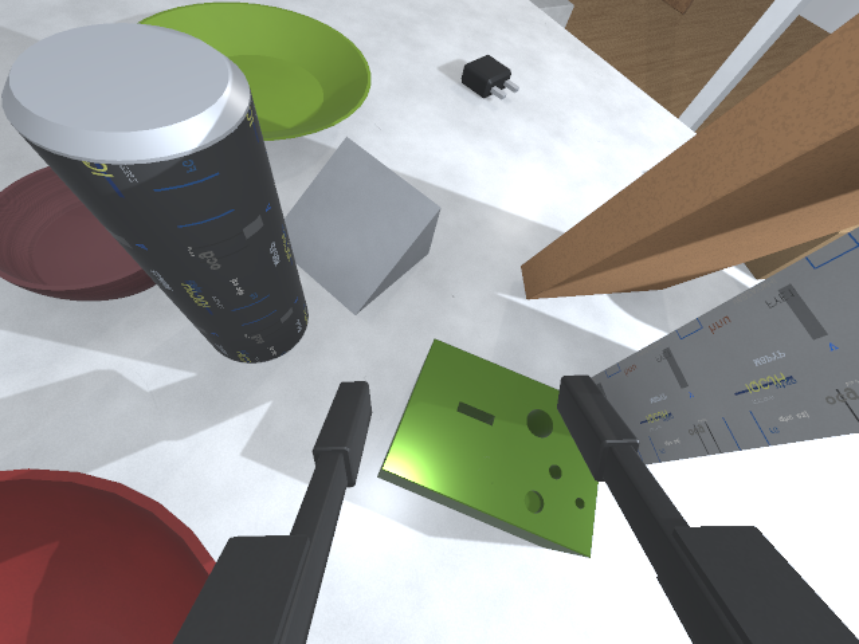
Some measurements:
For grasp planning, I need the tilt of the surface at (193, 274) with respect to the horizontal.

Approx. 90 degrees

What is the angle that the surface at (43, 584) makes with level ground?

Approx. 35 degrees

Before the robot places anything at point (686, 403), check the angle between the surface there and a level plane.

Approx. 90 degrees

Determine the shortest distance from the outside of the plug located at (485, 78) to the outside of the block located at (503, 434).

Approx. 28 cm

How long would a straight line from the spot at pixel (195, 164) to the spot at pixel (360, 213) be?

Approx. 14 cm

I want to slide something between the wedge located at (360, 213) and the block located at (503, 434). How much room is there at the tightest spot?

Approx. 5 cm

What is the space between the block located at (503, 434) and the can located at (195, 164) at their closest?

Approx. 7 cm

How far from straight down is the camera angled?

Approx. 29 degrees

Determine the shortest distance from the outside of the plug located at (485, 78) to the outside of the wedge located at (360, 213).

Approx. 19 cm

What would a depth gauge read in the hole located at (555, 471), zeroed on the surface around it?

Approx. 1 cm

